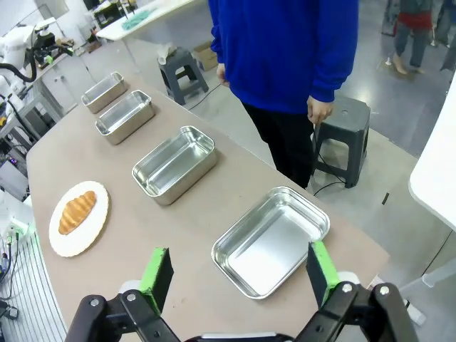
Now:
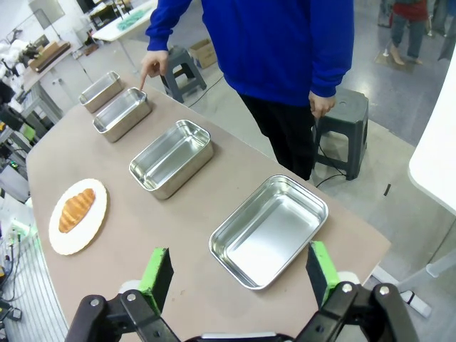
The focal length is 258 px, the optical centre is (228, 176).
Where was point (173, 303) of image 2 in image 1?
[174, 309]
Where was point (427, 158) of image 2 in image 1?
[428, 172]
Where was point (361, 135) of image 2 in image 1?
[362, 143]
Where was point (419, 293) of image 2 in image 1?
[414, 301]
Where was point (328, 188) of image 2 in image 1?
[327, 195]
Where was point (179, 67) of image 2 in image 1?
[182, 69]
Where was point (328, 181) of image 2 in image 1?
[327, 188]
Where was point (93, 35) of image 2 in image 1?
[97, 34]
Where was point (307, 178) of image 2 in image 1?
[305, 185]
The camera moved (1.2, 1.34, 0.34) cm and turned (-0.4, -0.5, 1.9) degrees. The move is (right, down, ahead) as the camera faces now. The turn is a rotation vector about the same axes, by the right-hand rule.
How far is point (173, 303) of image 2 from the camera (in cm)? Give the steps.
Match in image 1: (174, 309)
Lens distortion: too large to triangulate
Estimated depth ≈ 41.9 cm
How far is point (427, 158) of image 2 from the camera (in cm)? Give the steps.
Match in image 1: (428, 172)
Lens distortion: too large to triangulate
Estimated depth ≈ 44.1 cm
